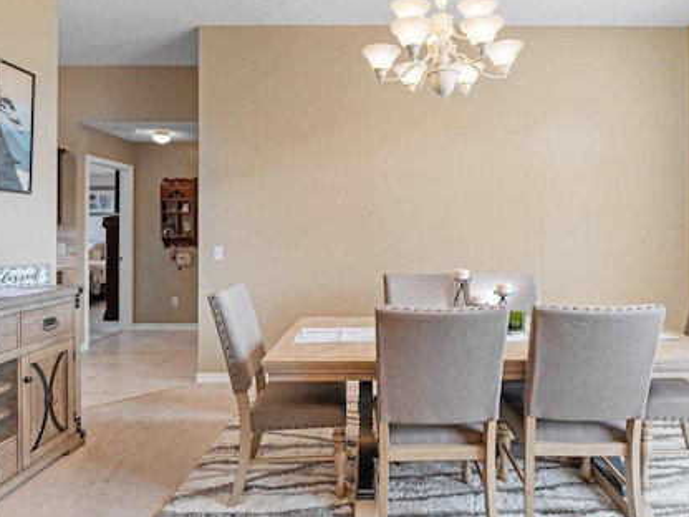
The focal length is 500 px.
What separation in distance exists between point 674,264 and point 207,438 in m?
3.72

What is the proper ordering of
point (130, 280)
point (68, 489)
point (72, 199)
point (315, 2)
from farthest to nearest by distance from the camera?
point (130, 280) > point (72, 199) > point (315, 2) > point (68, 489)

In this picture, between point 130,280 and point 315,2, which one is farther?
point 130,280

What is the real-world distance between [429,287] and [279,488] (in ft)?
4.49

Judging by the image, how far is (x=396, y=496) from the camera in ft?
7.80

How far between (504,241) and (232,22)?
2795 millimetres

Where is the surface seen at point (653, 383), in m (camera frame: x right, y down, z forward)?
(1.50, 0.60, 2.33)

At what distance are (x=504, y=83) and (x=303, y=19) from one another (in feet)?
5.51

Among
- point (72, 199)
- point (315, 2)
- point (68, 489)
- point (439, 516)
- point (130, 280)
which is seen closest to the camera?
point (439, 516)

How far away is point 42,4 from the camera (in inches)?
131

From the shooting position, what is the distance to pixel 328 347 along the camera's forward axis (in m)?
2.27

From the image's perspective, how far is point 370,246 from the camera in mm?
4045

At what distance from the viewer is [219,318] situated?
2223 mm

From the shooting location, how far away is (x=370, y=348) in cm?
222

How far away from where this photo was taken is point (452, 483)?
2.47 meters

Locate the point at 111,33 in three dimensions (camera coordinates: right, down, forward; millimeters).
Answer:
(-1927, -1885, 4226)

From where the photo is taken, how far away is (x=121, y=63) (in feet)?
16.4

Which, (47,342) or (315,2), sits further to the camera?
(315,2)

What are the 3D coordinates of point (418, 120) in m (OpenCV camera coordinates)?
(0.61, -1.13, 3.93)

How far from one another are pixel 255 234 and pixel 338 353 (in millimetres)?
2159

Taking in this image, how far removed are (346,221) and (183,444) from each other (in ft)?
6.38

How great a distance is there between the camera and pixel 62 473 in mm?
2794
